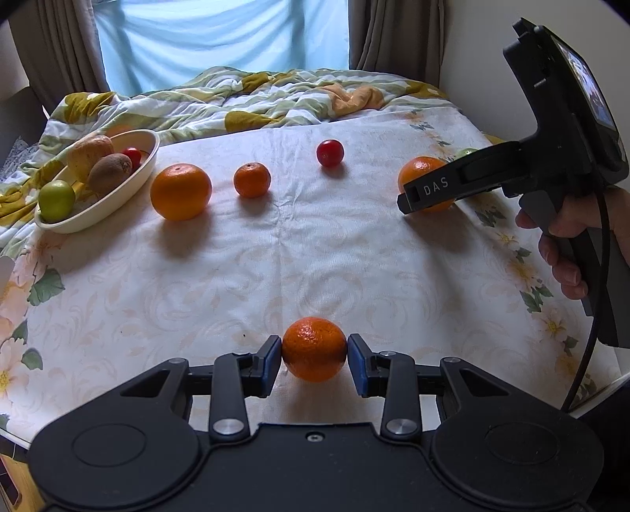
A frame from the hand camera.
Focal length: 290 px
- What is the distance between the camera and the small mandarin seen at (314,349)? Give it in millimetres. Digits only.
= 133
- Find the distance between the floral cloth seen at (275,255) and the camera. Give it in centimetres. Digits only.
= 22.5
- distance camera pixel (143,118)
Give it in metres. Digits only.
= 0.719
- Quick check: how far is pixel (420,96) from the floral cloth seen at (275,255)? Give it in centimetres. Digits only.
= 98.7
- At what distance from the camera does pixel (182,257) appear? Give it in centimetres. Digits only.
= 22.7
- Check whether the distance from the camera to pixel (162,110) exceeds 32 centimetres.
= Yes.
